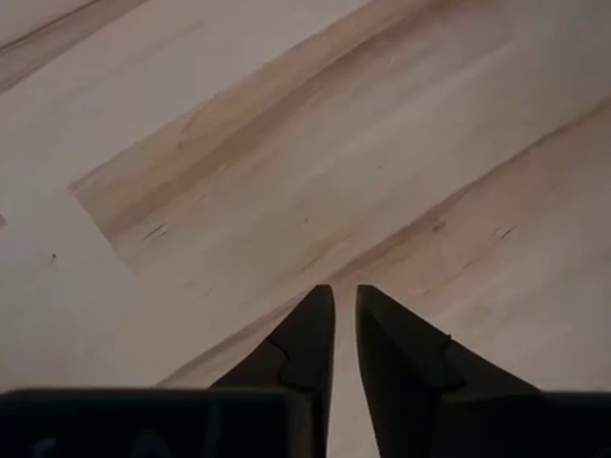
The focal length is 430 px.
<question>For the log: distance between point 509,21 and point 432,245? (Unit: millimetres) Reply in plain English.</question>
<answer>About 108 mm.</answer>
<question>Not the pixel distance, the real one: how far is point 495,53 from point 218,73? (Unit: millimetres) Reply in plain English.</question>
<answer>Best guess: 125 mm.</answer>
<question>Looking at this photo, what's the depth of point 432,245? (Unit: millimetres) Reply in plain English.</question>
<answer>203 mm, roughly.</answer>
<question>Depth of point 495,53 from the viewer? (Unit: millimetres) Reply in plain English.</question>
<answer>Looks like 195 mm.</answer>
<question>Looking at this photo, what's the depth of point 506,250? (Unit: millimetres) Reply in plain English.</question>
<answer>Around 210 mm.</answer>
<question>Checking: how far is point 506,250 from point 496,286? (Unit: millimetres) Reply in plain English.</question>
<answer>Around 18 mm.</answer>
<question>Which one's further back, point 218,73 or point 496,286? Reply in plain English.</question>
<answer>Probably point 496,286.</answer>
